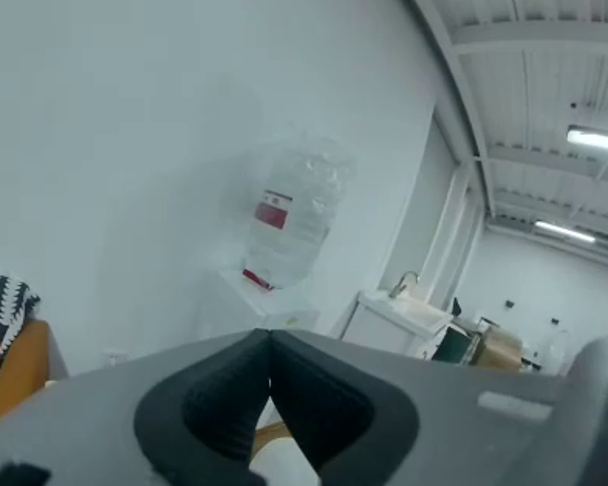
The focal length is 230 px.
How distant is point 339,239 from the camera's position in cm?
123.8

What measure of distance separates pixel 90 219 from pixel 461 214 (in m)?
4.693

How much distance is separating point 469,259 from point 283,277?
5.223 meters

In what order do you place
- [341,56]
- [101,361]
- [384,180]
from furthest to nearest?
[384,180], [341,56], [101,361]

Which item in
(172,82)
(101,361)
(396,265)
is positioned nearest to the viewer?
(172,82)

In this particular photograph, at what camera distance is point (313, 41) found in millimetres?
764

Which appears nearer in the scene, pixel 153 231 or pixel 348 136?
pixel 153 231

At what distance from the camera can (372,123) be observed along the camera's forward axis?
1.148 m

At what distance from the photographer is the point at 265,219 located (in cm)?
70.7

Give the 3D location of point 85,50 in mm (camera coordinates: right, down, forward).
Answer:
(-559, -502, 328)

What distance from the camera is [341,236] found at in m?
1.237

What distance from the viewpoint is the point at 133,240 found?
0.599 metres

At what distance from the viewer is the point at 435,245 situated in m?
2.997

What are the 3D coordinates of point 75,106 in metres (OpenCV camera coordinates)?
(-0.588, -0.350, 0.371)

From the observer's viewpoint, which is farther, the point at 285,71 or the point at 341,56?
the point at 341,56

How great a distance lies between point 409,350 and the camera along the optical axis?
4.276 feet

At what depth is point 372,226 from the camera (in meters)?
1.429

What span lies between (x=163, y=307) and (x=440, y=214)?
10.216ft

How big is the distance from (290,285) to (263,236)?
22.1 cm

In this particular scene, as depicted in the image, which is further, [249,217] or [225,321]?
[249,217]

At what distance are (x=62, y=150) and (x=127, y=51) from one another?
1.087ft

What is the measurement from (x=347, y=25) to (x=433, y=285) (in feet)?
10.029

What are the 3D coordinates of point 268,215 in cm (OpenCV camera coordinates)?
(-10.8, -8.2, 70.1)
